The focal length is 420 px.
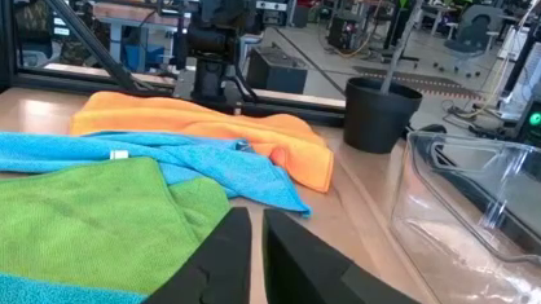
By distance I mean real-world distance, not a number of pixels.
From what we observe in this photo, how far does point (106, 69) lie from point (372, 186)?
1.614ft

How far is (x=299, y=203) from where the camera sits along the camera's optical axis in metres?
0.495

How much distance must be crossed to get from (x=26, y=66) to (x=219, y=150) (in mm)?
460

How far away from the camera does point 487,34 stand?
515.0 centimetres

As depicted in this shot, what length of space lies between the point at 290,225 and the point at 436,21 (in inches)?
238.02

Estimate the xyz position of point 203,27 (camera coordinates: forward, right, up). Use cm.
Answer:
(67.9, -10.9, 19.9)

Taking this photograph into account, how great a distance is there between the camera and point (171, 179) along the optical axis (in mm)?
472

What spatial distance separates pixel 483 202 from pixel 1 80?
76.0 centimetres

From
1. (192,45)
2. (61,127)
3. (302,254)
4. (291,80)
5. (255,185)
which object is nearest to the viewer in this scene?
(302,254)

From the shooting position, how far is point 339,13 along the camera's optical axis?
5220mm

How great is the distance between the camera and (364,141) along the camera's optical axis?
710 mm

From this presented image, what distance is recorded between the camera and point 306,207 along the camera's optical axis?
1.612ft

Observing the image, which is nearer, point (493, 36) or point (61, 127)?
point (61, 127)

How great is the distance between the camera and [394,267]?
43.0 centimetres

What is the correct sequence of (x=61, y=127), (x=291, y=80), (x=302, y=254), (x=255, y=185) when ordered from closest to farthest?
(x=302, y=254) → (x=255, y=185) → (x=61, y=127) → (x=291, y=80)

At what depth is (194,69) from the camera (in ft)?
2.578

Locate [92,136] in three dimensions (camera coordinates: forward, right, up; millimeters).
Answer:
(511, -224, 20)

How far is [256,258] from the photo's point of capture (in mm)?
398

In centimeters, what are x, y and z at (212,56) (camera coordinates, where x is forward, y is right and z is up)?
(72.0, -10.0, 16.2)

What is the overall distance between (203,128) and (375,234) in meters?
0.286

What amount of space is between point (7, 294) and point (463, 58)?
18.609 feet

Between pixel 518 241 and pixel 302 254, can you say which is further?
pixel 518 241

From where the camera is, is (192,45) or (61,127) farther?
(192,45)
